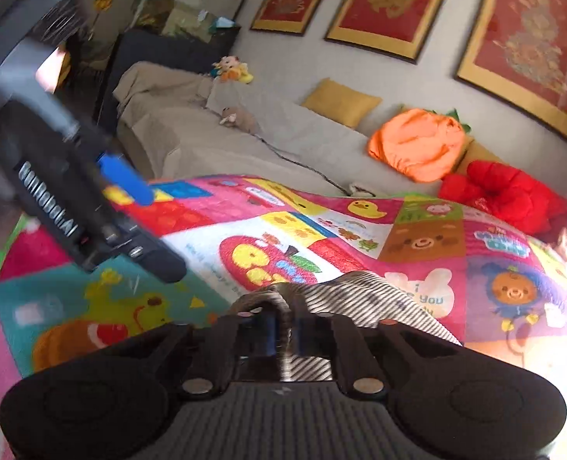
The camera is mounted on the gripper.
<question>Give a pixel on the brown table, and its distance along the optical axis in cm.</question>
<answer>No brown table in view, so I can't say.</answer>
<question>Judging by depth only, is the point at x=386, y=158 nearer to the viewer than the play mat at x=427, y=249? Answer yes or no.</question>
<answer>No</answer>
